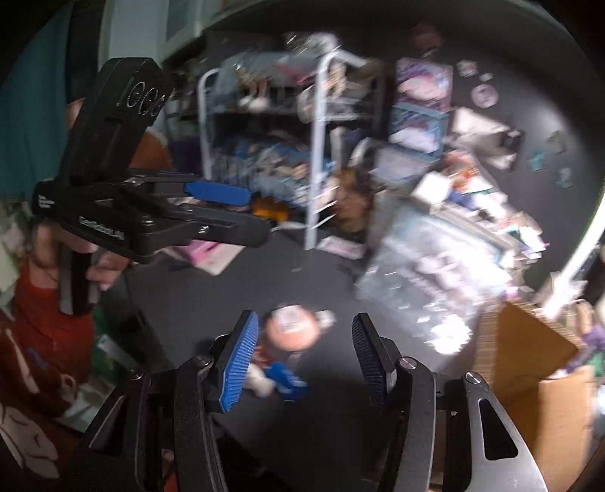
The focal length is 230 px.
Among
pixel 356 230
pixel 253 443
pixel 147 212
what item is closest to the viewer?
pixel 147 212

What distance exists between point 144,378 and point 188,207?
81mm

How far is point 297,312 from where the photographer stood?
321 mm

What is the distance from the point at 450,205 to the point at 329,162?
0.239 m

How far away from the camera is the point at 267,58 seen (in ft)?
1.063

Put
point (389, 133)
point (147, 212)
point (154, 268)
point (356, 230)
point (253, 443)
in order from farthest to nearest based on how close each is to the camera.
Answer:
1. point (356, 230)
2. point (154, 268)
3. point (389, 133)
4. point (253, 443)
5. point (147, 212)

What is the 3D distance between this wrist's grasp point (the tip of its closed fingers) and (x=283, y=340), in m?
0.176

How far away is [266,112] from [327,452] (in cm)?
51.7

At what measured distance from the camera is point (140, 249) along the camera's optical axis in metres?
0.085

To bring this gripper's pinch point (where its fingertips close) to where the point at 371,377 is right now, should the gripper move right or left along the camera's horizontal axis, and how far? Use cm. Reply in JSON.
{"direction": "right", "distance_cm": 2.6}

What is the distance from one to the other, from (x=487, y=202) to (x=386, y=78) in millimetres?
351

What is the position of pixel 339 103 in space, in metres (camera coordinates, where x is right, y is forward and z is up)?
(0.073, 0.377, 0.300)

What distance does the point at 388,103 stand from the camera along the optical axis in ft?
1.391

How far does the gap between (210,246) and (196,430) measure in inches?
16.07

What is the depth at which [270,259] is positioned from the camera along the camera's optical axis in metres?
0.435

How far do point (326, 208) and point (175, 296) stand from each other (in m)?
0.341

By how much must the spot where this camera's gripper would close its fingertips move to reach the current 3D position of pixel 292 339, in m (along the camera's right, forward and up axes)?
(-0.013, 0.160, -0.069)

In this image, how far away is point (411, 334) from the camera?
31.5cm

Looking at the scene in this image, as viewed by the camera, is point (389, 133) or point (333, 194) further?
point (333, 194)

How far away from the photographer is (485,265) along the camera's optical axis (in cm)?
28.5

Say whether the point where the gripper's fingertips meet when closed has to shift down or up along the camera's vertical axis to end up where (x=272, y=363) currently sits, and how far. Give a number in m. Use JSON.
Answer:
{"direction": "down", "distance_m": 0.092}

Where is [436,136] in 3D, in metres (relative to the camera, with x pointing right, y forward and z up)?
(0.224, 0.302, 0.203)

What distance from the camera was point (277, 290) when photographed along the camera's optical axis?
37.6 centimetres

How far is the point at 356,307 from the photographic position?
14.02 inches

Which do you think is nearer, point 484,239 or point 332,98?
point 484,239

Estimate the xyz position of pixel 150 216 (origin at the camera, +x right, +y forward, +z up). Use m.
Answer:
(-0.065, 0.084, 0.018)

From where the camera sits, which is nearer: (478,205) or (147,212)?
(147,212)
